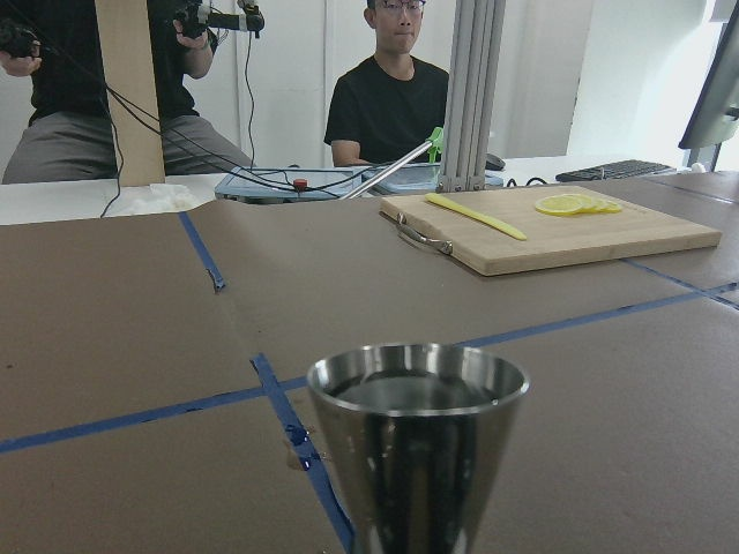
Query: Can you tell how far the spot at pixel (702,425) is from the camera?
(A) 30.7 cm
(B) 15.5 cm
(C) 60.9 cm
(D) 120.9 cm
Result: (A) 30.7 cm
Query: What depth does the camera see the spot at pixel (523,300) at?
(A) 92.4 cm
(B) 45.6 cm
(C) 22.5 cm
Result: (B) 45.6 cm
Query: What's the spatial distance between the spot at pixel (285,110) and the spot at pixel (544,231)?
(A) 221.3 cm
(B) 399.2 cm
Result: (A) 221.3 cm
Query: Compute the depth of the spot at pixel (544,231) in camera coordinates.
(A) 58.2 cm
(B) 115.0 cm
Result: (A) 58.2 cm
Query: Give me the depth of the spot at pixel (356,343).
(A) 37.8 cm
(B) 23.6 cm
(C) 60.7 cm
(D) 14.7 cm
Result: (A) 37.8 cm
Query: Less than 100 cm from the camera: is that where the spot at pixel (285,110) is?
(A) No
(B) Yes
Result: (A) No
